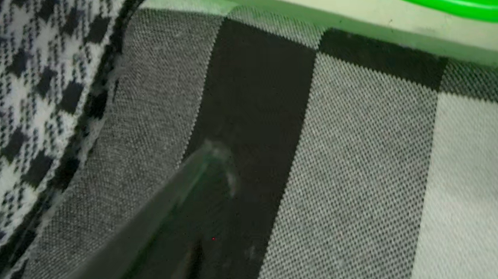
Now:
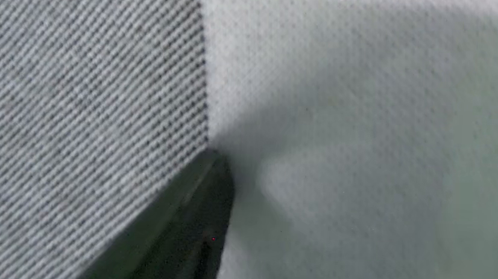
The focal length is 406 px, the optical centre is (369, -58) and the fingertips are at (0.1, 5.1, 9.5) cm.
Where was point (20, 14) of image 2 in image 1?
[336, 110]
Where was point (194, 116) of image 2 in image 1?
[419, 184]
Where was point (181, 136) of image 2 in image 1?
[411, 194]
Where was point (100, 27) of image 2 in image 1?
[377, 127]
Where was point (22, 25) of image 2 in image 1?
[336, 116]
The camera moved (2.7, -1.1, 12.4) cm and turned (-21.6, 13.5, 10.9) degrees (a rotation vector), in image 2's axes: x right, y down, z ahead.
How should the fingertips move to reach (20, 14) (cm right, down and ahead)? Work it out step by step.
Match in image 1: (336, 110)
Lens distortion: small
With the camera's turn undone = (336, 110) rotated by (21.6, -13.5, -10.9) degrees = (260, -36)
Parallax in x = 260 - 20 = 240 px
Pixels from centre = 260 - 369 = -109 px
Depth = (focal length * move right - pixels from centre * move ahead) / parallax = (406 * 2.7 - (-109) * 12.4) / 240 = (1096.2 - (-1351.6)) / 240 = 2447.8 / 240 = 10.2 cm
Right of the camera = (x - centre x) * depth / focal length = (20 - 369) * 10.2 / 406 = -8.8 cm
Down from the camera = (y - centre y) * depth / focal length = (14 - (-58)) * 10.2 / 406 = 1.8 cm
Offset = (right, down, depth) - fingertips = (-8.8, 1.8, 10.2) - (0.1, 5.1, 9.5) = (-8.9, -3.3, 0.7) cm
Is that point where the fingertips would close? no
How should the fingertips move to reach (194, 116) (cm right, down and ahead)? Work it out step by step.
Match in image 1: (419, 184)
Lens distortion: small
With the camera's turn undone = (419, 184) rotated by (21.6, -13.5, -10.9) degrees = (348, 4)
Parallax in x = 348 - 194 = 154 px
Pixels from centre = 348 - 369 = -21 px
Depth = (focal length * move right - pixels from centre * move ahead) / parallax = (406 * 2.7 - (-21) * 12.4) / 154 = (1096.2 - (-260.4)) / 154 = 1356.6 / 154 = 8.8 cm
Right of the camera: about -3.8 cm
Down from the camera: about 3.5 cm
Offset = (right, down, depth) - fingertips = (-3.8, 3.5, 8.8) - (0.1, 5.1, 9.5) = (-3.9, -1.6, -0.7) cm
Is that point where the fingertips would close? maybe
